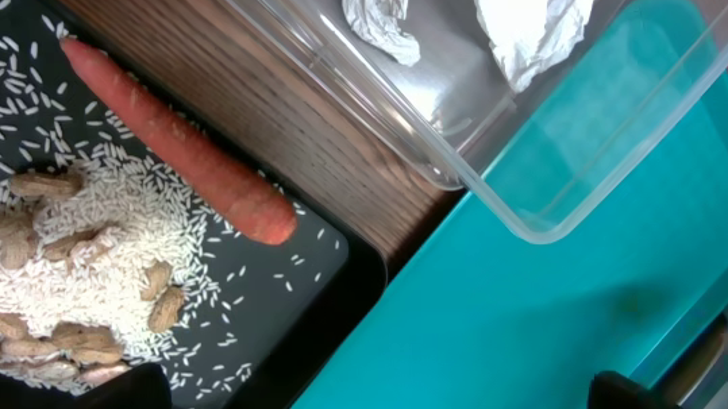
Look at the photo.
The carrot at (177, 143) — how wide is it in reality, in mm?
It measures about 22 millimetres.
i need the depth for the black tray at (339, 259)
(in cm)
Roughly 27.1 centimetres.
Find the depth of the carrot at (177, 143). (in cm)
Its depth is about 20.3 centimetres.
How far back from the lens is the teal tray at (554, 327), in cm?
Approximately 35.7 centimetres.
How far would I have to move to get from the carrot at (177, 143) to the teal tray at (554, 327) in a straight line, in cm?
Straight line: 30.6 centimetres.
